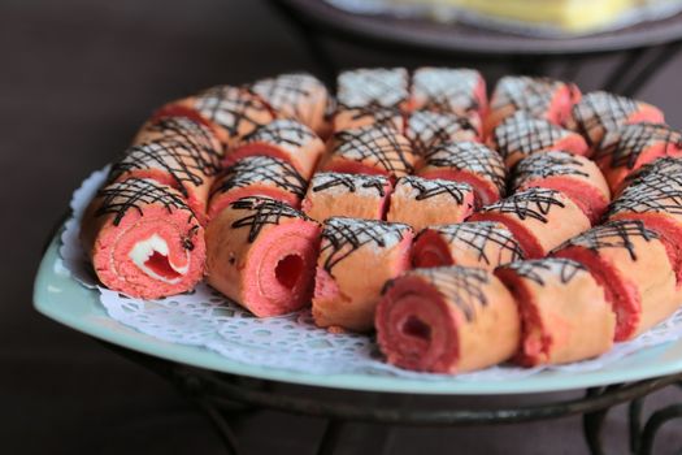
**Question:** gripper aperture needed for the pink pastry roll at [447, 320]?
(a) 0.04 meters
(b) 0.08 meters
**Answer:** a

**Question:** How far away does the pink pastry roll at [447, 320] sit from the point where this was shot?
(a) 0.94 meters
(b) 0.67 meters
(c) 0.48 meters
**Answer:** b

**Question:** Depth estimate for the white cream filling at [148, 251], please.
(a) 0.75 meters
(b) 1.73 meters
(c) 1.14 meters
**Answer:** a

